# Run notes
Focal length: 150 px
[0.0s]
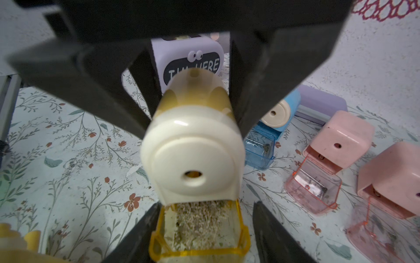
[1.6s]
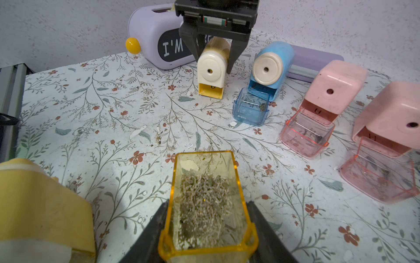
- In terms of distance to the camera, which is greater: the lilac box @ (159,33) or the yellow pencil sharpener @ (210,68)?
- The lilac box
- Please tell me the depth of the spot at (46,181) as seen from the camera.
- 11.4 cm
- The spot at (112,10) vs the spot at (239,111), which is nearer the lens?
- The spot at (239,111)
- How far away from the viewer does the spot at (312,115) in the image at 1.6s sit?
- 25.5 cm
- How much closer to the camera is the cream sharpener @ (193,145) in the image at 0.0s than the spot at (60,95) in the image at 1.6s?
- 23.4 cm
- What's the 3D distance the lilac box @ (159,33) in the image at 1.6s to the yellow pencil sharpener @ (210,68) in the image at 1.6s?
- 14.0 cm
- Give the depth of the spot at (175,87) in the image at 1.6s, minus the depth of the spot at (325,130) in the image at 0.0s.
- 10.1 cm
